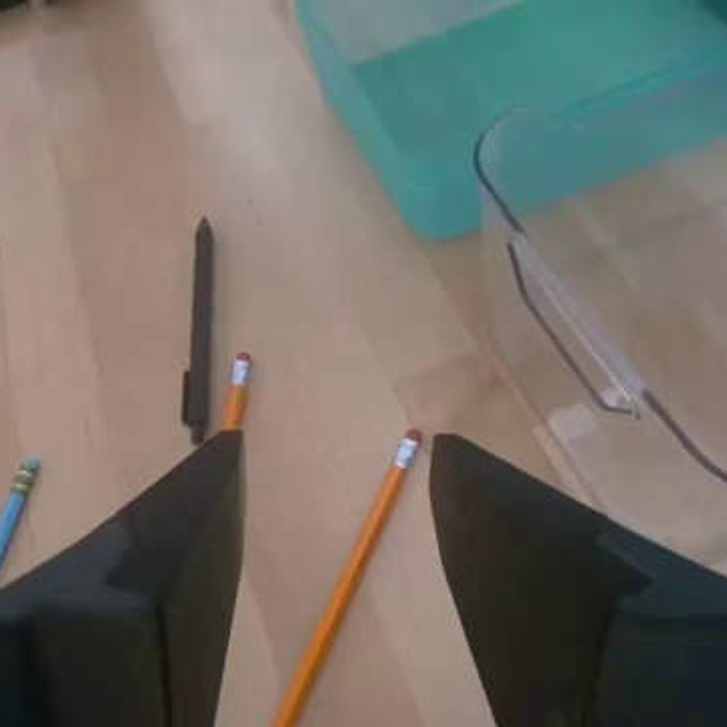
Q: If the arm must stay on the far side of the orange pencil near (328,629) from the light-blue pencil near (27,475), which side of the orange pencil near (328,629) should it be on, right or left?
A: right
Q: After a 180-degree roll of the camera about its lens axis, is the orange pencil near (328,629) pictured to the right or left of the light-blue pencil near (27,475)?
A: left
